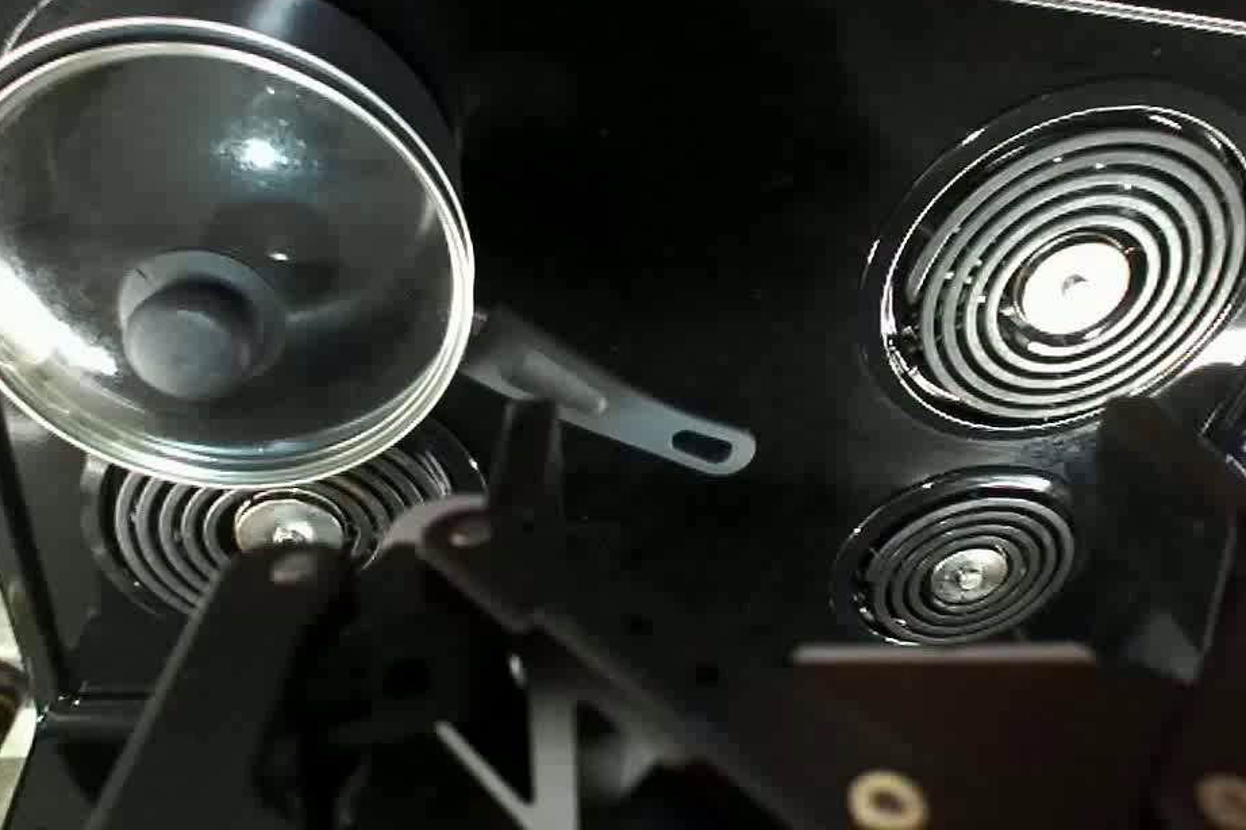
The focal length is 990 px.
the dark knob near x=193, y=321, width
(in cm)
4.4 cm, roughly.
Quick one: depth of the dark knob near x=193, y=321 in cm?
I'd estimate 33.7 cm.
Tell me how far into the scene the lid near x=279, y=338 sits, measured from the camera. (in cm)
About 36.6 cm from the camera.
